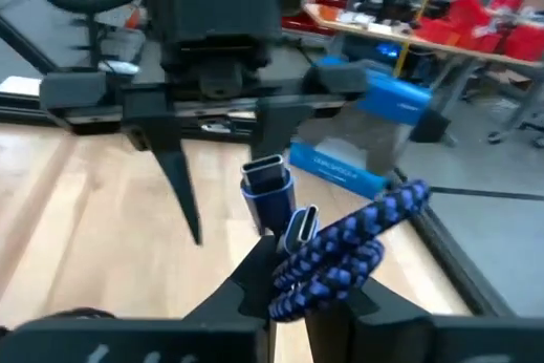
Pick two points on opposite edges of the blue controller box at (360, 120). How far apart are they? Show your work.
Physical span ~ 18.9 cm
Endpoints: (329, 181), (386, 72)
Span in pixels = sqrt((386 - 329)**2 + (181 - 72)**2) = 123 px
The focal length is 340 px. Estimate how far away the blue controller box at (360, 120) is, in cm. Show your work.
Depth = focal length * physical span / span in pixels = 340 * 18.9 / 123 = 52.2 cm
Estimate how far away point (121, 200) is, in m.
0.46
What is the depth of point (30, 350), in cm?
3.6
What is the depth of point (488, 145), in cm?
281.8
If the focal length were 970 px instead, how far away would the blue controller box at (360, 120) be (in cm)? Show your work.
Depth = focal length * physical span / span in pixels = 970 * 18.9 / 123 = 149.0 cm
